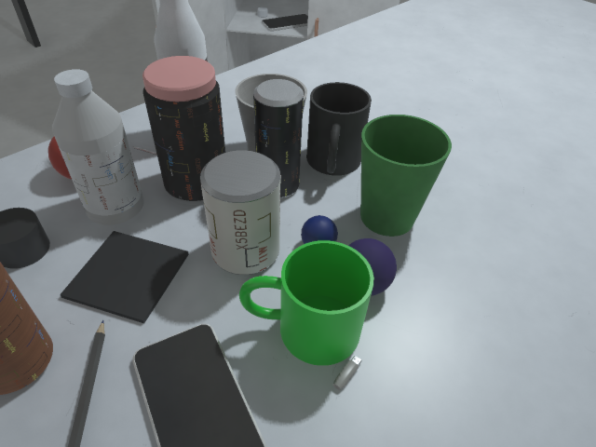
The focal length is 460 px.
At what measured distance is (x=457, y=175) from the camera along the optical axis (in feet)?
1.986

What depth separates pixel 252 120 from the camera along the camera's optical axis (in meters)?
0.549

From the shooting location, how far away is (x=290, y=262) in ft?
1.283

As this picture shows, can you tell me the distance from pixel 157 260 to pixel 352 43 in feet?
1.993

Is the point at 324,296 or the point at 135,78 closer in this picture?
the point at 324,296

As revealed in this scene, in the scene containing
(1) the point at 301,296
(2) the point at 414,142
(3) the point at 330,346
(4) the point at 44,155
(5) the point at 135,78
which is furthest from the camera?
(5) the point at 135,78

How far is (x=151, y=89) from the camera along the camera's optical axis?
45.3 cm

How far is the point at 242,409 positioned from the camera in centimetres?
37.0

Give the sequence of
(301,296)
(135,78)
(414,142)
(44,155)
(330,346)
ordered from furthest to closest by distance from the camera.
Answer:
(135,78), (44,155), (414,142), (301,296), (330,346)

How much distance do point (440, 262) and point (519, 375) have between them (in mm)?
137

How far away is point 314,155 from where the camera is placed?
589mm

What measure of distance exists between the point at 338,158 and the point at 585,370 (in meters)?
0.341

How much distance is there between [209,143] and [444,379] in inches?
13.10

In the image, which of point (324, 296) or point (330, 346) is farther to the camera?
point (324, 296)

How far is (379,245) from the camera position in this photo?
0.438m

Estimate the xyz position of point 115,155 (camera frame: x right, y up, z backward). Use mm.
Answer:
(-186, 69, -469)

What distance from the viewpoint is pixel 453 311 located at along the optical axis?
45.4 centimetres

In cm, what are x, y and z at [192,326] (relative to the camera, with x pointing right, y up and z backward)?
(-10.0, -9.7, -43.2)

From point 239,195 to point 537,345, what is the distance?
31.1cm

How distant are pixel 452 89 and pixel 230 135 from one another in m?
0.384

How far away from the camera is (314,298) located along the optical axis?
1.490ft

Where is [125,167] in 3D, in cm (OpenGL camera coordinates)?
(-18.4, 6.0, -48.7)

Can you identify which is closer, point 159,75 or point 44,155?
point 159,75
